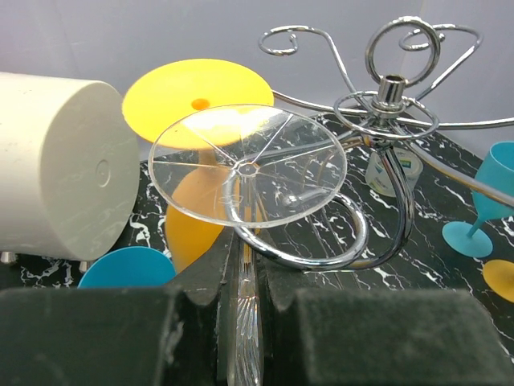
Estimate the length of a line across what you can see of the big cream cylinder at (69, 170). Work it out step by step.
Real size ≈ 21.9 cm
Edges: (69, 79), (69, 259)
Size in the image = 259 − 79 = 180 px
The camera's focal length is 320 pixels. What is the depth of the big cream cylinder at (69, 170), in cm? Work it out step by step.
Distance = focal length × real size / size in the image = 320 × 21.9 / 180 = 38.9 cm
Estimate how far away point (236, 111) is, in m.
0.15
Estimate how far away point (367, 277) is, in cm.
46.1
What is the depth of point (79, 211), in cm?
38.5
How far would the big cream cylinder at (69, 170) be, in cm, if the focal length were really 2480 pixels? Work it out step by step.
Distance = focal length × real size / size in the image = 2480 × 21.9 / 180 = 301.7 cm
